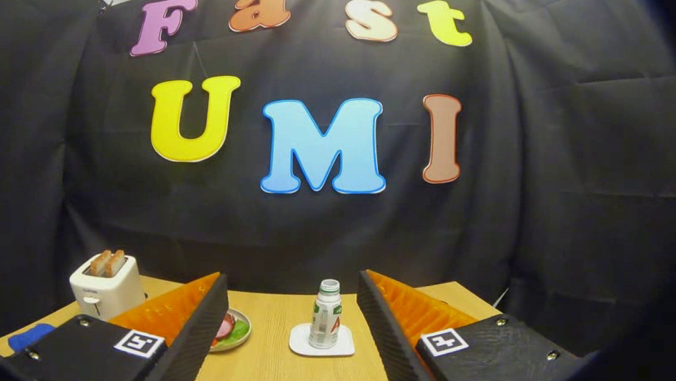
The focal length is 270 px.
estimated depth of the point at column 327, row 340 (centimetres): 48.0
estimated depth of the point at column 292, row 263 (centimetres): 76.3
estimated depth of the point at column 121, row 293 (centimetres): 38.8
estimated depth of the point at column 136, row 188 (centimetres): 70.4
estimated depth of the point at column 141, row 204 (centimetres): 70.9
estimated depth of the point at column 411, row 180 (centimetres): 77.7
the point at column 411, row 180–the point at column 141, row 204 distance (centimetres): 84.2
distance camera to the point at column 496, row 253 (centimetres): 81.6
